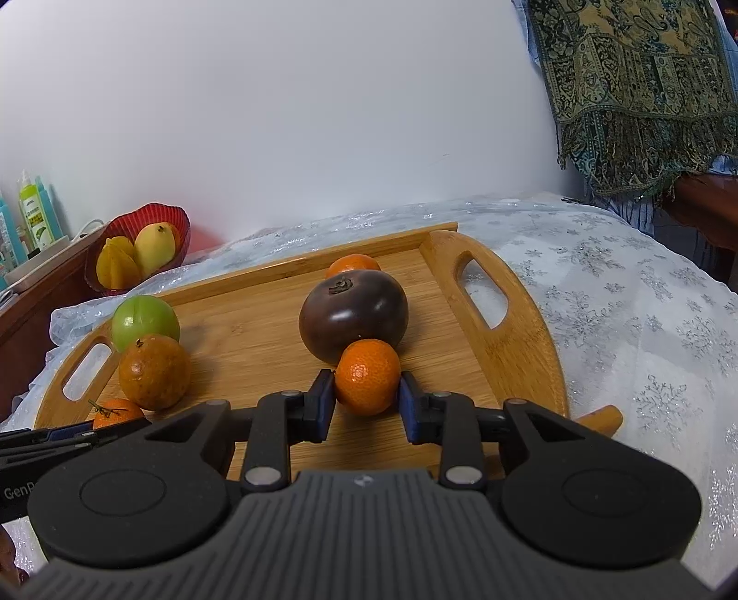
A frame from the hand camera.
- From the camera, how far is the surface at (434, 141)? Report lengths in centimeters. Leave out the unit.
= 58
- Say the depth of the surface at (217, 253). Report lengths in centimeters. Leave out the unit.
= 56
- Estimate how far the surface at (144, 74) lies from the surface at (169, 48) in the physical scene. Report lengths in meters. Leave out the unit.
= 0.08
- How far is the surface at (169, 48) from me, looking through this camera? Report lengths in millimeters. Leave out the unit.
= 456
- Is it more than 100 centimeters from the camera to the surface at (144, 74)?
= no
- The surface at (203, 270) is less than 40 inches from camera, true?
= yes
